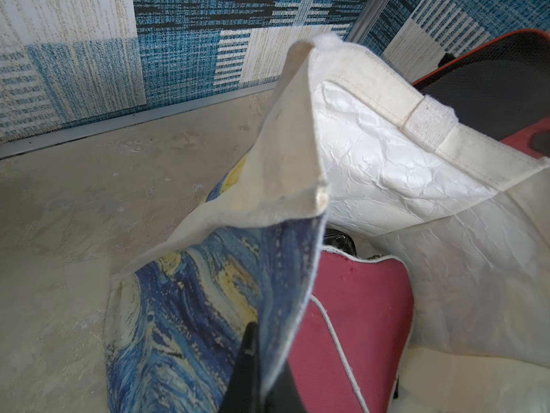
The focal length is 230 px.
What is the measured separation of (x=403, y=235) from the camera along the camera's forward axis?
1.016ft

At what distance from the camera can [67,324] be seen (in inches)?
9.48

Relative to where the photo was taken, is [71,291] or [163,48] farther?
[163,48]

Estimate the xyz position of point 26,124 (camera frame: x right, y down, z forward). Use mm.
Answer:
(-346, -107, 299)

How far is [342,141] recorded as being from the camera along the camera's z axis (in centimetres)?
20.1

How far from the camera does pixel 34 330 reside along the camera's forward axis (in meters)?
0.229

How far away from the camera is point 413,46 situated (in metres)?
0.576

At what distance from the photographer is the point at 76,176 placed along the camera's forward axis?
30.2 centimetres

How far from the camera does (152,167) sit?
1.141 ft

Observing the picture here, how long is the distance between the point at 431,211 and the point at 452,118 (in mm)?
105

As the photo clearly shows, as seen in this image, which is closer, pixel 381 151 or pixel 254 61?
pixel 381 151

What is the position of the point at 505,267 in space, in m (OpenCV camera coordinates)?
(0.230, 0.057, 0.246)

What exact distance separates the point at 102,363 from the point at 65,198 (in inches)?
7.71

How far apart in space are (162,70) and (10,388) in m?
0.418

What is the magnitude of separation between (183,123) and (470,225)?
1.409 ft

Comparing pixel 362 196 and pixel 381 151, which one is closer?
pixel 381 151

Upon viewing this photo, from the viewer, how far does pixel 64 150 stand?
30.9 cm

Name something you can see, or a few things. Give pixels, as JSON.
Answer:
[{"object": "maroon paddle case", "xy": [364, 314]}]
